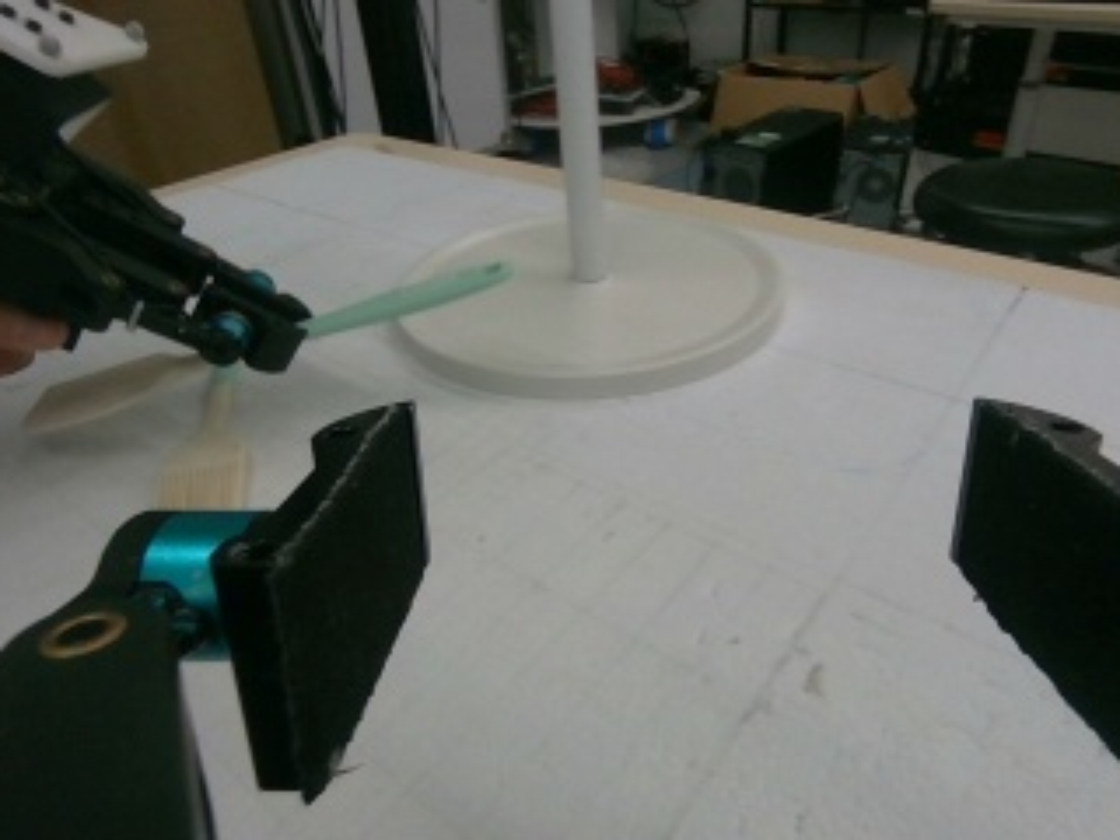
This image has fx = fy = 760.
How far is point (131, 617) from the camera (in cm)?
6.2
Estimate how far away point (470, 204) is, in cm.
55.3
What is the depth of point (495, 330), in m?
0.365
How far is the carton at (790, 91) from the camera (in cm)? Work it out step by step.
Physical span ≈ 65.7 cm
Edges: (714, 96), (906, 85)
Span in the image = √((906 − 714)² + (96 − 85)²) = 192 px
Depth = focal length × physical span / span in the image = 760 × 65.7 / 192 = 260.1 cm
